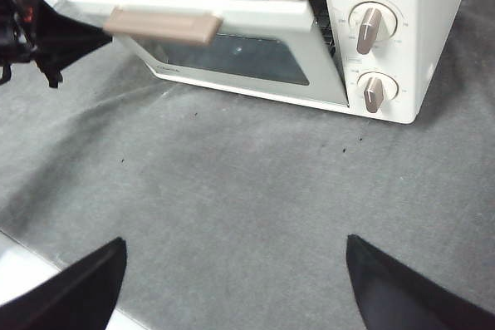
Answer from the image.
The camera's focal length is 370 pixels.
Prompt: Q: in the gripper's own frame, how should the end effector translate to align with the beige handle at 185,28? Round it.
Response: In the plane normal to the approach direction, the tool must move to align with the beige handle at 185,28 by 5 cm to the left and 6 cm up.

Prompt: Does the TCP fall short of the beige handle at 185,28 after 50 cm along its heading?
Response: No.

